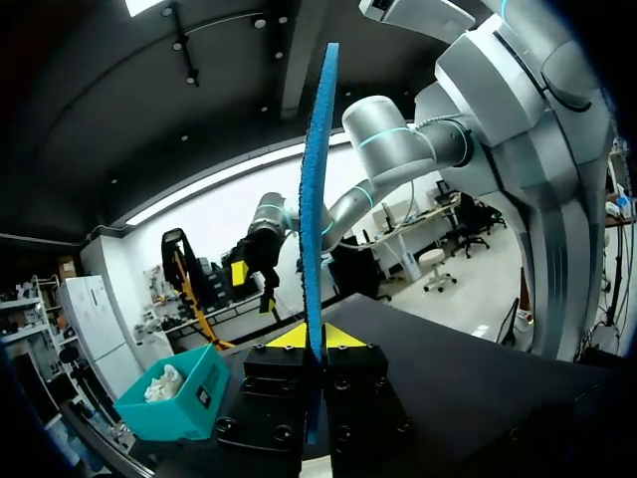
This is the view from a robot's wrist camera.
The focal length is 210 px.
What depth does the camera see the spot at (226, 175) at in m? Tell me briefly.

About 2.87m.

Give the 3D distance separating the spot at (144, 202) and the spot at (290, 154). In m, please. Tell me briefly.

The distance is about 2.45m.

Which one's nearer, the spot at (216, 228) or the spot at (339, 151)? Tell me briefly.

The spot at (216, 228), by the look of it.

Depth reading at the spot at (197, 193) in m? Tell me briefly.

The spot at (197, 193) sits about 2.98m away.

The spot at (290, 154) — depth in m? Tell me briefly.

Close to 3.14m.

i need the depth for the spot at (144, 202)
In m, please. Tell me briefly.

The spot at (144, 202) sits about 2.36m away.

